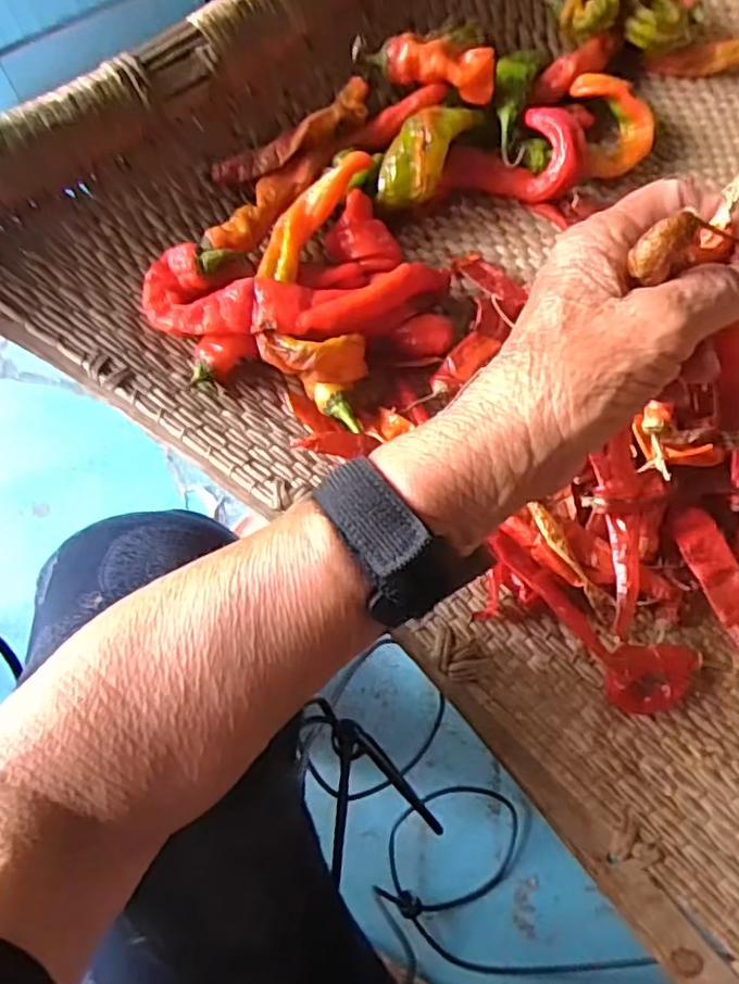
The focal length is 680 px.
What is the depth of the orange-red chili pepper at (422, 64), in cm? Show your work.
Opposite edges: (366, 56), (494, 90)
True span ~ 8.4 cm
Span in pixels = sqrt((494 - 366)**2 + (90 - 56)**2) = 132 px
Depth = focal length * true span / span in pixels = 680 * 8.4 / 132 = 43.3 cm
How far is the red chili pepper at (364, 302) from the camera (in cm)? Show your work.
Opposite edges: (252, 309), (445, 289)
True span ~ 11.2 cm
Span in pixels = sqrt((445 - 252)**2 + (309 - 289)**2) = 194 px
Depth = focal length * true span / span in pixels = 680 * 11.2 / 194 = 39.3 cm
